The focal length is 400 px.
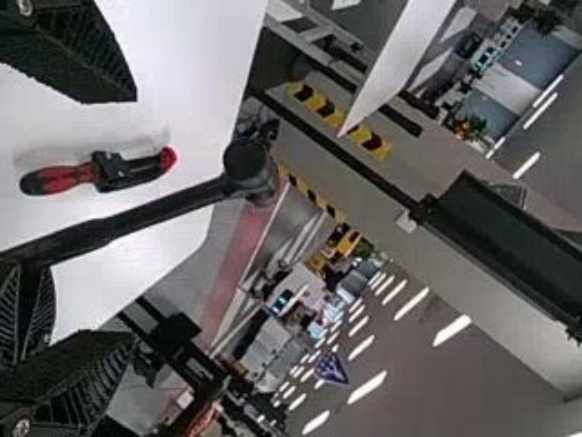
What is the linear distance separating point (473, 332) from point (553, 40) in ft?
30.954

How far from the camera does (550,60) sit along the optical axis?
34.515ft

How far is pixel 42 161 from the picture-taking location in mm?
375

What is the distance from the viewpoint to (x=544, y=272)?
1.617 meters

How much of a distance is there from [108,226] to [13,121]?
18.5cm

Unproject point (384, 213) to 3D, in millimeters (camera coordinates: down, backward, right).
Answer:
(-31, -2705, 637)

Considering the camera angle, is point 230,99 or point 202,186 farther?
point 230,99

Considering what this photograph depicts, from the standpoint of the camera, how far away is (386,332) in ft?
27.024

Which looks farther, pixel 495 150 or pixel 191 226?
pixel 495 150

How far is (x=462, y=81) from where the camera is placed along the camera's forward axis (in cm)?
1114.4

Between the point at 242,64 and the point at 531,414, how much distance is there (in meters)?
3.379

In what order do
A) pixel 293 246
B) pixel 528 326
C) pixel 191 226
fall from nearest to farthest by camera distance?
pixel 191 226
pixel 528 326
pixel 293 246

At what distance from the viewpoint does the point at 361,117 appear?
141.9 cm

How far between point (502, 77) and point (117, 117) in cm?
1294.6

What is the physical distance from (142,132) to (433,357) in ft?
18.303

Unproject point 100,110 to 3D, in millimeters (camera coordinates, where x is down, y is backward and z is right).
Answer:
(-110, -394, -193)

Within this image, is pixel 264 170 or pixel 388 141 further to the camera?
pixel 388 141

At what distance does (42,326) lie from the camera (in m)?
0.249

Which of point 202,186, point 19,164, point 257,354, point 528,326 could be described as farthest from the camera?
point 257,354

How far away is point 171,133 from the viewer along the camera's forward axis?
525mm

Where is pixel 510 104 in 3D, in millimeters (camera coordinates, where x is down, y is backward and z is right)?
(-3256, -11293, 6255)

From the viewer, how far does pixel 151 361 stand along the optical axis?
3596 millimetres

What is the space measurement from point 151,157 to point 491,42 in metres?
11.453
